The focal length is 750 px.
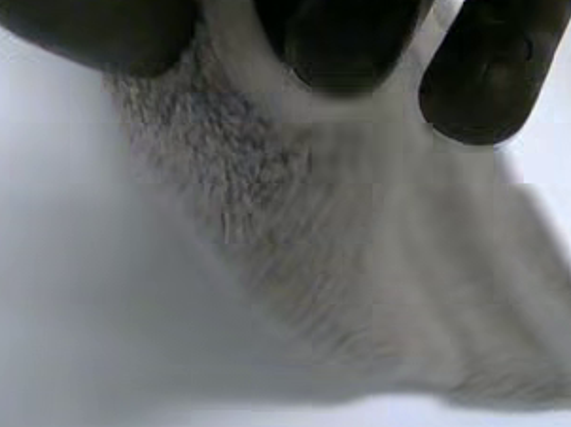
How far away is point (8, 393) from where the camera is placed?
0.678 feet

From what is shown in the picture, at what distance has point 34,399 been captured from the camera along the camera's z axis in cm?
21.0

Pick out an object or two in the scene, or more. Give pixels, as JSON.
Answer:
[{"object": "towel", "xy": [345, 248]}]

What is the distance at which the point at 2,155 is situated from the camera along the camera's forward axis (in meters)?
0.229

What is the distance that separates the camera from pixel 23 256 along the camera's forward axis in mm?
222

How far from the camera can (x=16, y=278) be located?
0.219 m

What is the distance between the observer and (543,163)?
45.7 cm

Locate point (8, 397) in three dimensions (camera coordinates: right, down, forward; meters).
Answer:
(-0.076, 0.051, 0.206)

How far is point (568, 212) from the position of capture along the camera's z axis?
0.447 metres

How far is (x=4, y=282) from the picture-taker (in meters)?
0.216
